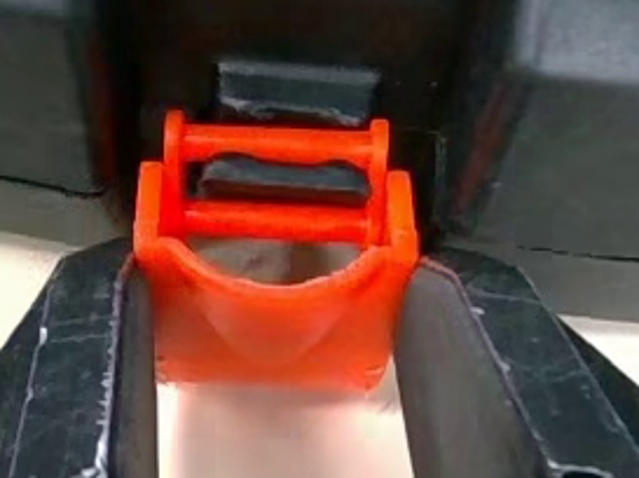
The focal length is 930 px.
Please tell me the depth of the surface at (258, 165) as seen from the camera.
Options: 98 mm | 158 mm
98 mm
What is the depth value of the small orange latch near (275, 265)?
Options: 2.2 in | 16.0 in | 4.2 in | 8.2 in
4.2 in
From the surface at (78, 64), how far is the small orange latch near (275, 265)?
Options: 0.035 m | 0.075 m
0.035 m
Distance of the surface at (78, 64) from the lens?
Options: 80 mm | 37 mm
80 mm
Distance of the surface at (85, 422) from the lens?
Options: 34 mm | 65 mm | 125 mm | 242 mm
65 mm
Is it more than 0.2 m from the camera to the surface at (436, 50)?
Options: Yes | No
No
